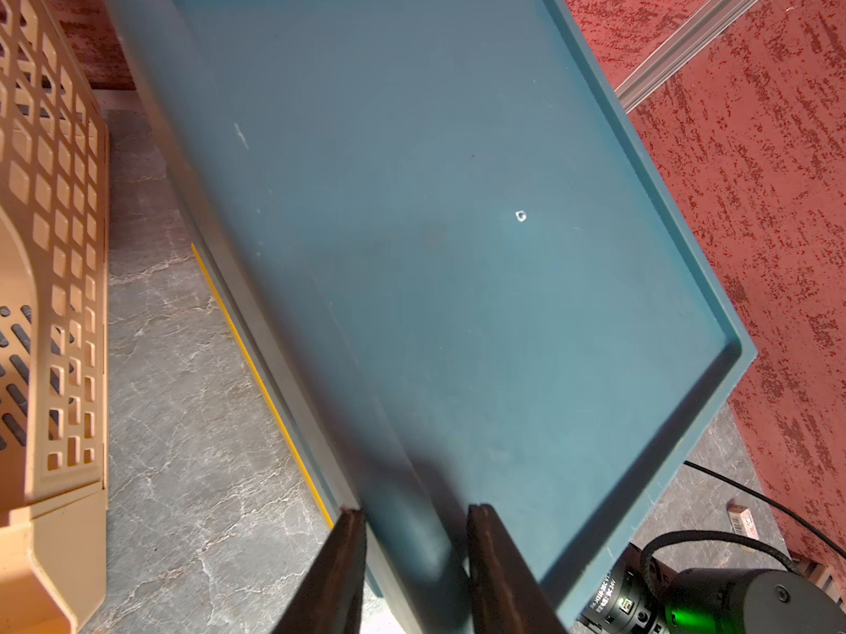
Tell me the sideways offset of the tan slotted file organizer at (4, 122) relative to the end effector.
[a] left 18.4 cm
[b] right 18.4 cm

a

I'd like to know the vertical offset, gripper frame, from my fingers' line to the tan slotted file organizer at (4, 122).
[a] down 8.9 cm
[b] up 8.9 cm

b

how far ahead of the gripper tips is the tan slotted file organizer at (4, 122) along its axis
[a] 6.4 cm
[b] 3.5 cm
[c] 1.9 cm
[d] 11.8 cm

d

